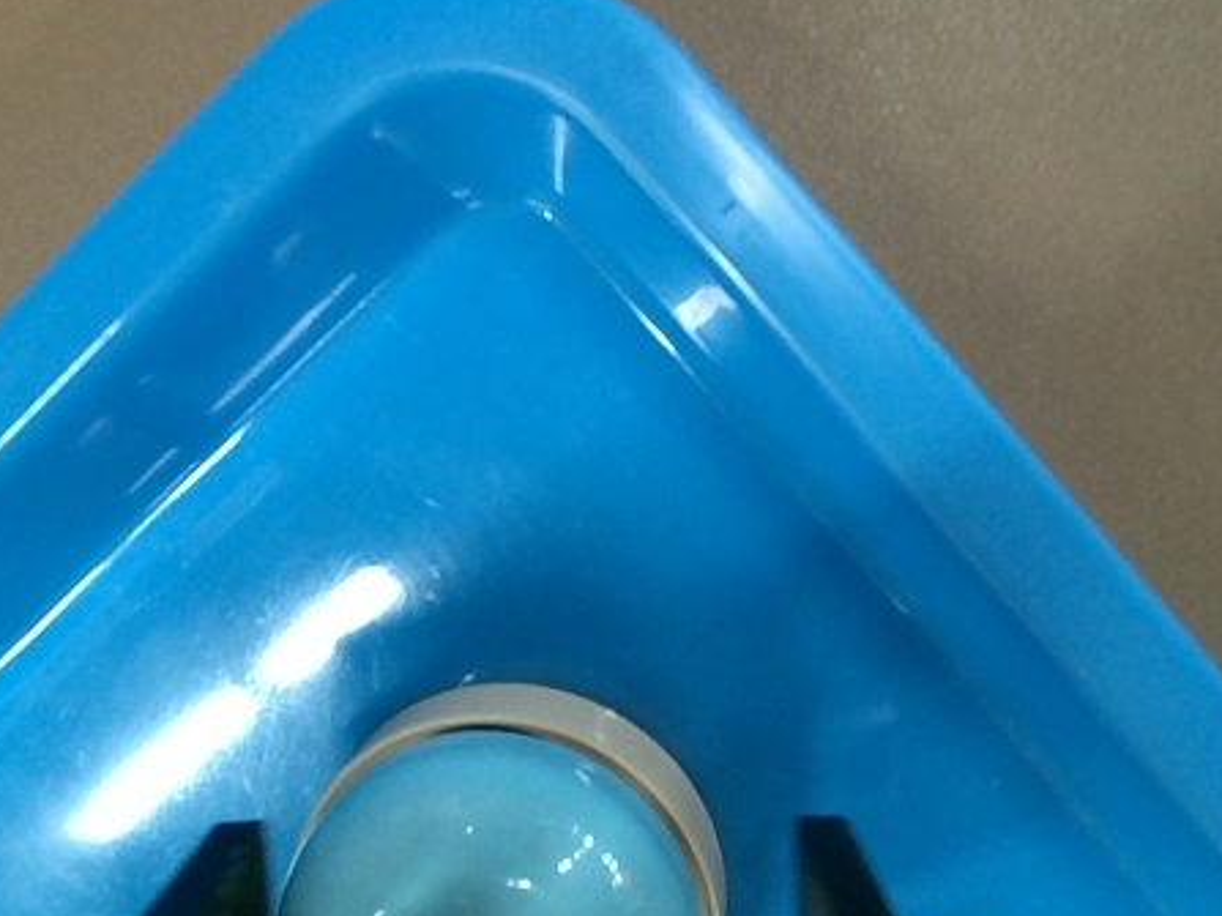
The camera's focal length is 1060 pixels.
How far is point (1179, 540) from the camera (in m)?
0.15
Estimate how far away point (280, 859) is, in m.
0.17
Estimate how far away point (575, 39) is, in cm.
12.1
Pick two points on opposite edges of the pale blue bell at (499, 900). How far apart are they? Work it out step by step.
Real span: about 6.4 cm
Edge pixels: (282, 900), (725, 900)
Span in the image = 725 - 282 = 443 px
